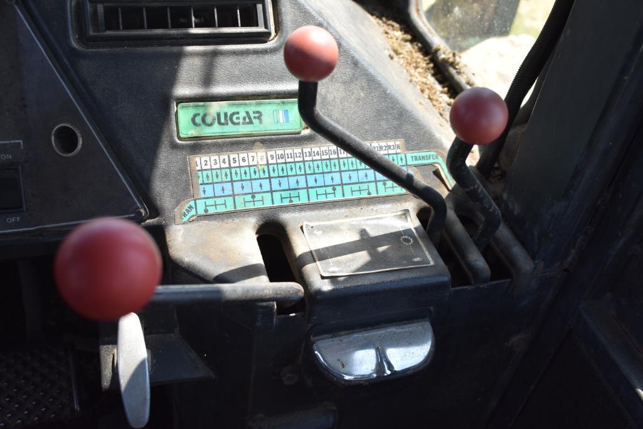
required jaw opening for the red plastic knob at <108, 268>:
50 mm
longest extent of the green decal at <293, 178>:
199 mm
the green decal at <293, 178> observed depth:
725 mm
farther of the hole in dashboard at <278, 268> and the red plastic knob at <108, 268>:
The hole in dashboard
